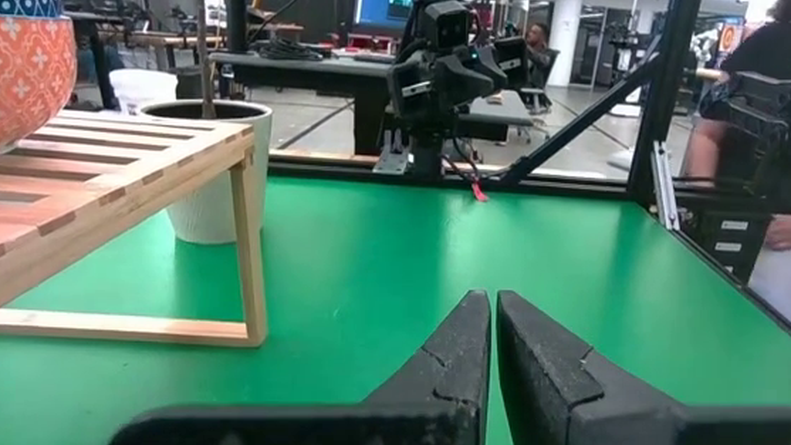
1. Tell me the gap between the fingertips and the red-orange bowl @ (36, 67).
21.0 cm
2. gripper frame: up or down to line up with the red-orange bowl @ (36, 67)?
up
